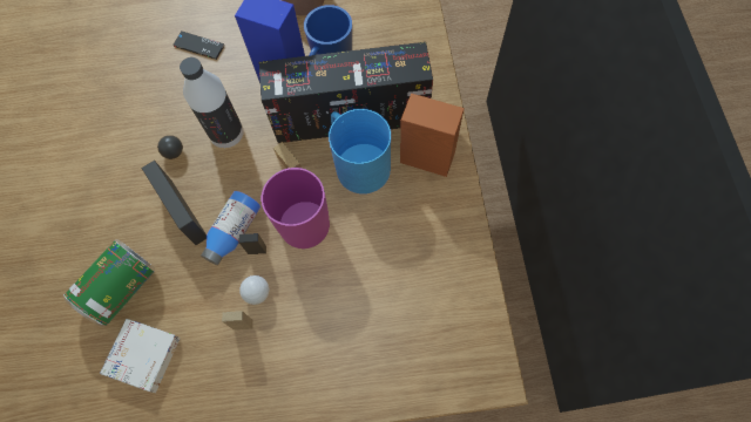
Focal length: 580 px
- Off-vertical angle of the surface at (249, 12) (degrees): 89
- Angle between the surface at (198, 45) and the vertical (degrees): 89
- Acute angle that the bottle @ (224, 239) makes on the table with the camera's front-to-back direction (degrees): 31
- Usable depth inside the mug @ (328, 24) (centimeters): 8.1
